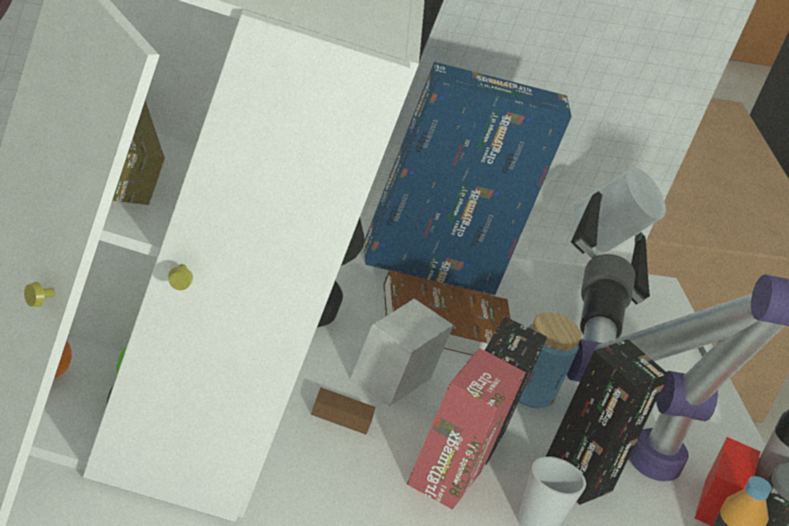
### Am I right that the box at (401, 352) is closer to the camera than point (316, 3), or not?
no

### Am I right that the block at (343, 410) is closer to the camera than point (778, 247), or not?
yes

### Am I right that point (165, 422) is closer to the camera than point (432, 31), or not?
yes

